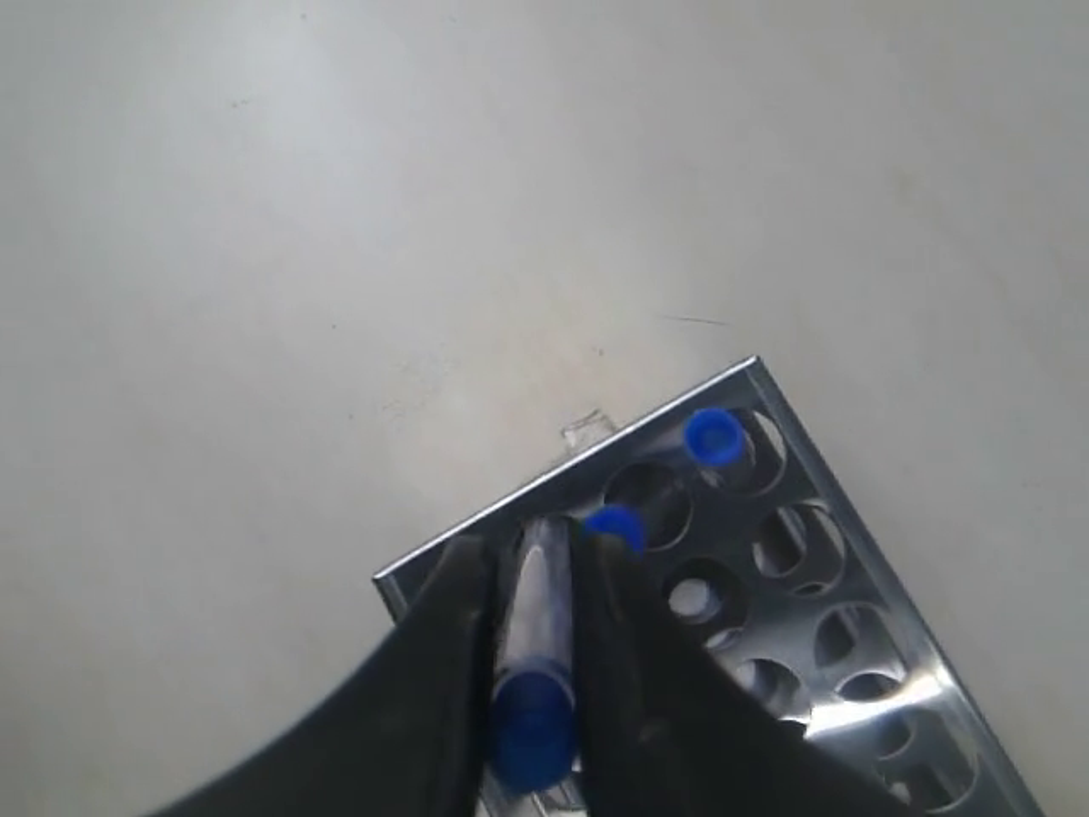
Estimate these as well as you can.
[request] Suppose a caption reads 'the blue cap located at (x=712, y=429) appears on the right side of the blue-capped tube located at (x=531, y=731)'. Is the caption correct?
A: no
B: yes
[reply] B: yes
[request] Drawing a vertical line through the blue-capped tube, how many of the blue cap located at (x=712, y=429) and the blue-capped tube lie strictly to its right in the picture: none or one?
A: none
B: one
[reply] B: one
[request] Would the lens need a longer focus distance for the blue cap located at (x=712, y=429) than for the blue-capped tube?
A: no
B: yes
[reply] B: yes
